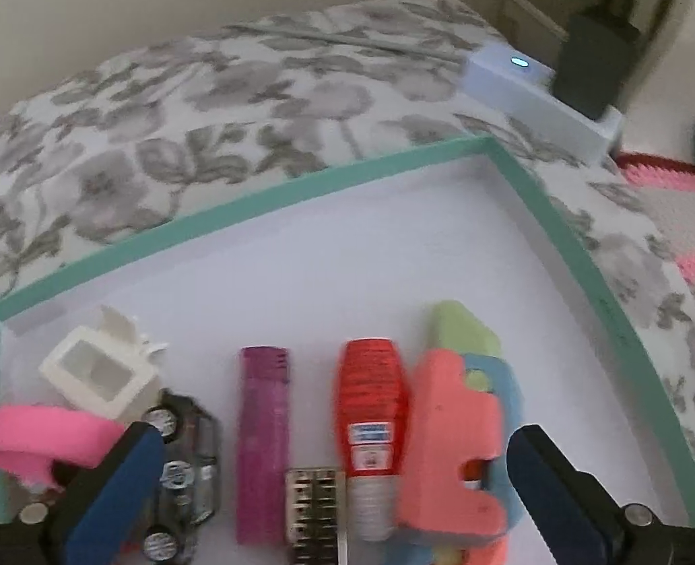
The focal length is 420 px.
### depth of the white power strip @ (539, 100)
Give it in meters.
0.235 m.

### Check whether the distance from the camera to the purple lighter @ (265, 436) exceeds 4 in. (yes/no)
Yes.

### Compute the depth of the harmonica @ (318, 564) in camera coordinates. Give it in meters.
0.118 m.

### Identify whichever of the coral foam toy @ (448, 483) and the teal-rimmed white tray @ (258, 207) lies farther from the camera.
The teal-rimmed white tray.

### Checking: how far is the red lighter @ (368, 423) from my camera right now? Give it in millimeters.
140 mm.

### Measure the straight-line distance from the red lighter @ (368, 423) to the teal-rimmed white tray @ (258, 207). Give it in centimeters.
10.9 cm.

